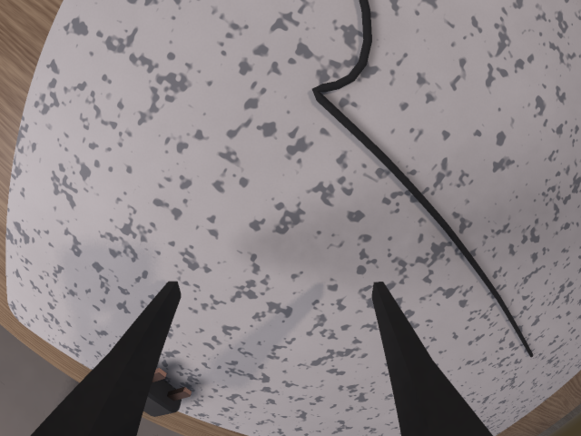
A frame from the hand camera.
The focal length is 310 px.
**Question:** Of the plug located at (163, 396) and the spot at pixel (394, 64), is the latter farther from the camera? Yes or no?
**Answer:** no

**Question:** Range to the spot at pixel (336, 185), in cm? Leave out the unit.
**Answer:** 12

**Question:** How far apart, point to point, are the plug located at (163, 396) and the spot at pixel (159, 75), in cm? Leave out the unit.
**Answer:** 19

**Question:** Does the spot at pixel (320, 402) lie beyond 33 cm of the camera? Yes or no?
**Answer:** no

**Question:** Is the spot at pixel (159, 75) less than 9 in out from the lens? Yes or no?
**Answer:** yes

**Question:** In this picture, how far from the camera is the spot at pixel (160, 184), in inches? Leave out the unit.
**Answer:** 5

